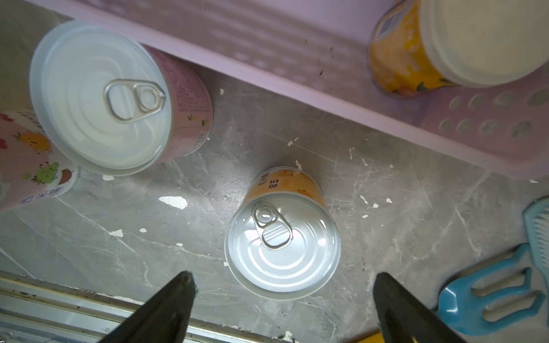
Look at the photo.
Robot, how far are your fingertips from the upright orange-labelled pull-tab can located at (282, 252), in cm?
roughly 3.5 cm
